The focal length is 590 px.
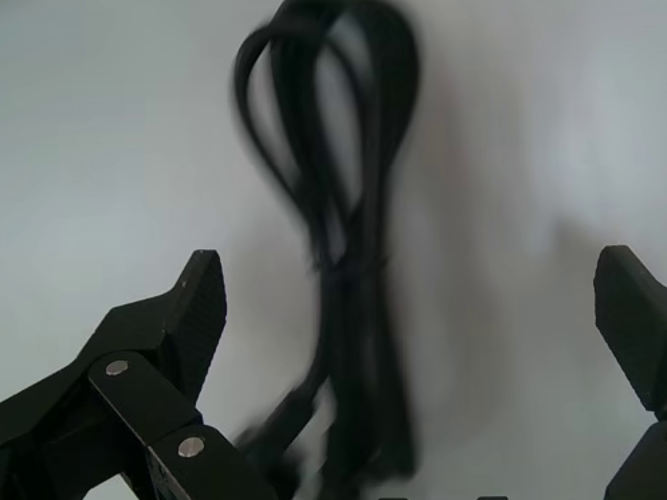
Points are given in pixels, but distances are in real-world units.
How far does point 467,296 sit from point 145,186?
0.397ft

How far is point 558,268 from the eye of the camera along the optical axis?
0.195 meters

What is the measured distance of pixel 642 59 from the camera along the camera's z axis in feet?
0.595

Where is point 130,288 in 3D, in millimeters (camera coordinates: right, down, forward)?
(-74, 14, 219)

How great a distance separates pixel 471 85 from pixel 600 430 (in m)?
0.129

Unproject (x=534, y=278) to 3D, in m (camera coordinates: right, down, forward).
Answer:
(0.069, 0.010, 0.197)

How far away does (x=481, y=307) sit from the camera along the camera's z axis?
20.2cm

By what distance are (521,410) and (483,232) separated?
0.065m

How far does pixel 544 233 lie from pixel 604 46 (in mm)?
64

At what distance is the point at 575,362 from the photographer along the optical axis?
199mm

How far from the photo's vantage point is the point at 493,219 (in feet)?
0.644

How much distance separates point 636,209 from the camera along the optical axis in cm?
18.8

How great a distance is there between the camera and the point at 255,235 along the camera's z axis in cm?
21.0

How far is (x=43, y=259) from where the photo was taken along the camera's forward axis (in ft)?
0.732
